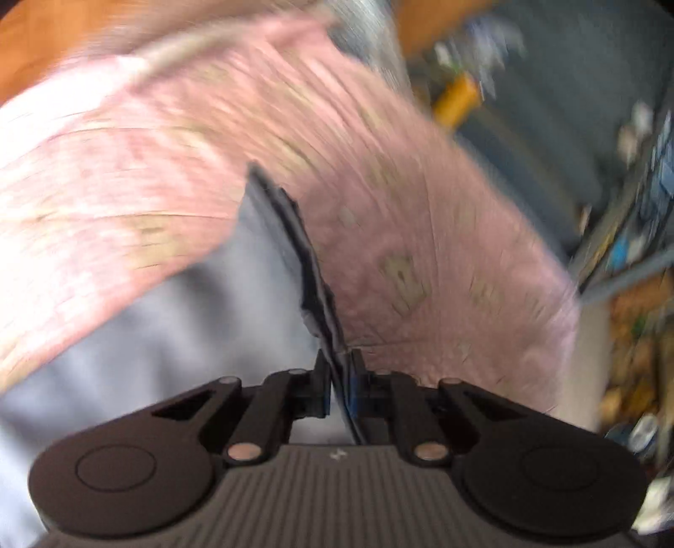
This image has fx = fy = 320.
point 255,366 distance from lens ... 203 mm
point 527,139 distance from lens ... 1113 mm
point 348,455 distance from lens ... 61 mm
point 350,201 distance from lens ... 314 mm
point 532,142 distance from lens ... 1104 mm
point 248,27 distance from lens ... 333 mm
